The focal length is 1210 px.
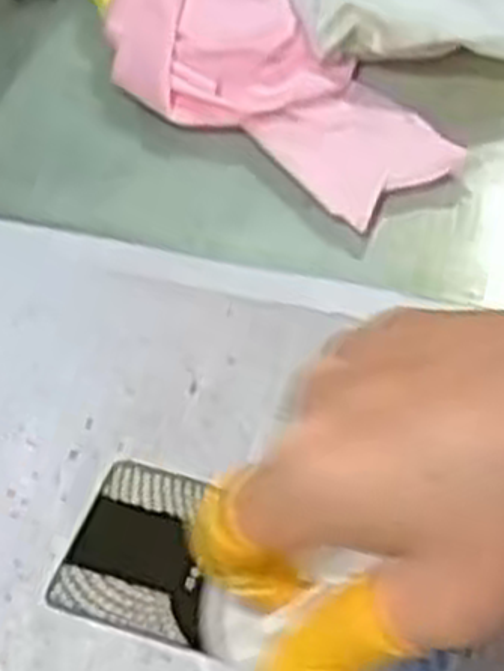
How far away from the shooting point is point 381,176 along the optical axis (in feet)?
1.47

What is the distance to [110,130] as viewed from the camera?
497 mm

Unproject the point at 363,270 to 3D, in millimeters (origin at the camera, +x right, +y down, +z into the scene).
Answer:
(40, -23, 431)

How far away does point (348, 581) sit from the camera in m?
0.28

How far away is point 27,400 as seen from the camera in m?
0.41

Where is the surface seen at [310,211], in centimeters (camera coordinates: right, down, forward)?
(2.2, -4.6, 45.0)

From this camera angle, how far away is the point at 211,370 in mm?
407

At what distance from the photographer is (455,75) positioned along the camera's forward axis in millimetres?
483

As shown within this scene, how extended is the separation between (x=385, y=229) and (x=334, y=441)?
0.20 m

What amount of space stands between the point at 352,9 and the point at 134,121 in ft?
0.33

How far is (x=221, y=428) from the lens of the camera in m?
0.39

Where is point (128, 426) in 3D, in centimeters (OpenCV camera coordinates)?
(-3.9, 2.8, 39.6)

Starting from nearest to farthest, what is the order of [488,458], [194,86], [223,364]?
1. [488,458]
2. [223,364]
3. [194,86]

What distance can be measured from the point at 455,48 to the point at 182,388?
0.599 ft

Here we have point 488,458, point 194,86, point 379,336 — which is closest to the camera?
point 488,458

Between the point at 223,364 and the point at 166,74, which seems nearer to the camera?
the point at 223,364

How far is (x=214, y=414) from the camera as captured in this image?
39.5 centimetres

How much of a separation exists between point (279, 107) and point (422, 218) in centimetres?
7.9

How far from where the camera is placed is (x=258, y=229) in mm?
452

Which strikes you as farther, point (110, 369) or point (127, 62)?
point (127, 62)

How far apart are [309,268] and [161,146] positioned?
0.305ft

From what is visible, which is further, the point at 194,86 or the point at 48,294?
the point at 194,86

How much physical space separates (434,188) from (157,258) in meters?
0.11
